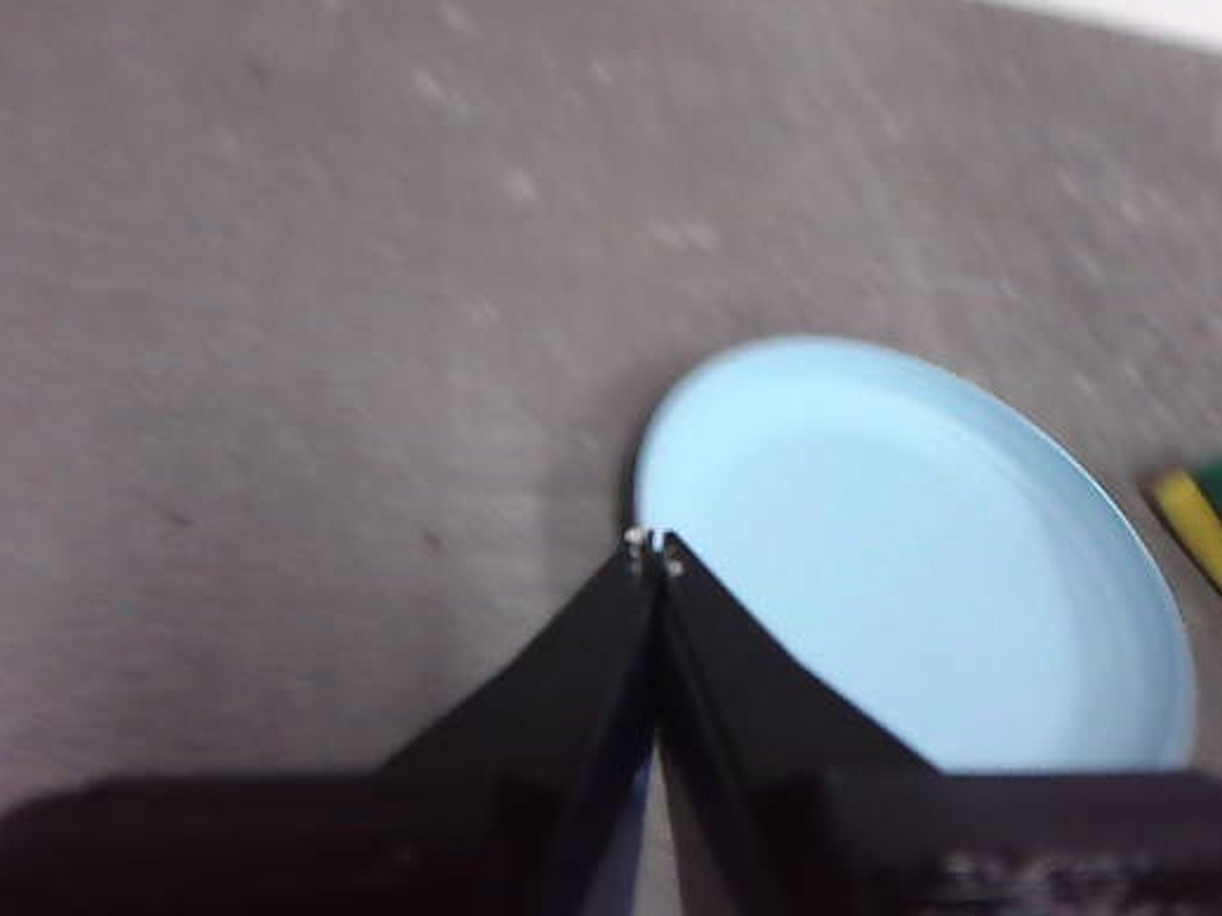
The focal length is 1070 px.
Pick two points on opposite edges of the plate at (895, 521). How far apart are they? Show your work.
True size ~ 20.7 cm
Edge pixels: (692, 374), (1188, 749)
Size in the image = sqrt((1188 - 692)**2 + (749 - 374)**2) = 622 px
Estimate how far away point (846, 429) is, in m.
0.42
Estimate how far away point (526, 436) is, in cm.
37.6
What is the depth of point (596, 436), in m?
0.39
